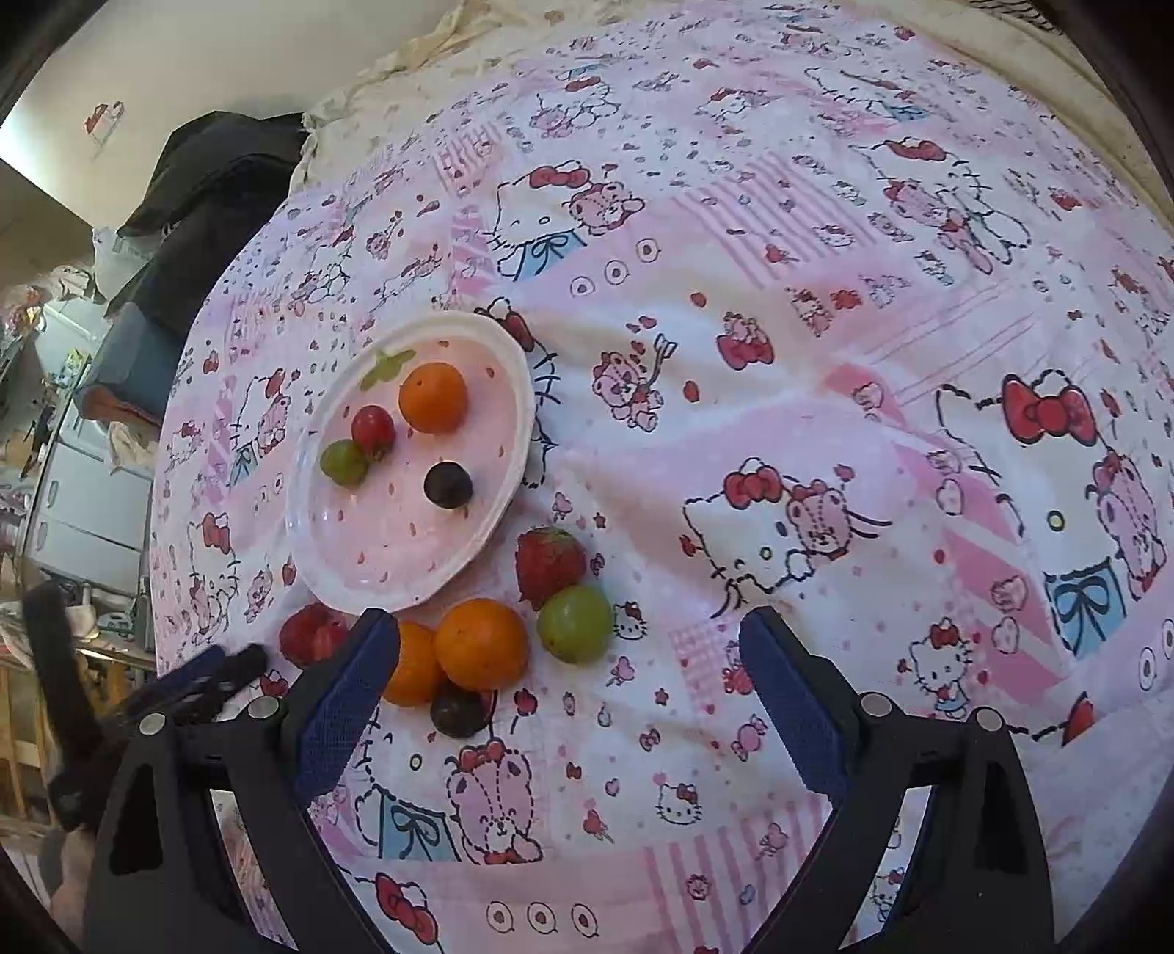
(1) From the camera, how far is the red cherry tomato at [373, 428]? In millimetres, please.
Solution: Depth: 272 mm.
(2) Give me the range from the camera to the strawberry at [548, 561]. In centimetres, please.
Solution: I'd estimate 19 cm.
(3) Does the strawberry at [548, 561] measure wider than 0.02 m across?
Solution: yes
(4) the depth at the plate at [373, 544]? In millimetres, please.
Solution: About 265 mm.
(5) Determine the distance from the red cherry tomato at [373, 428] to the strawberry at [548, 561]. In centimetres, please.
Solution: Estimated: 16 cm.
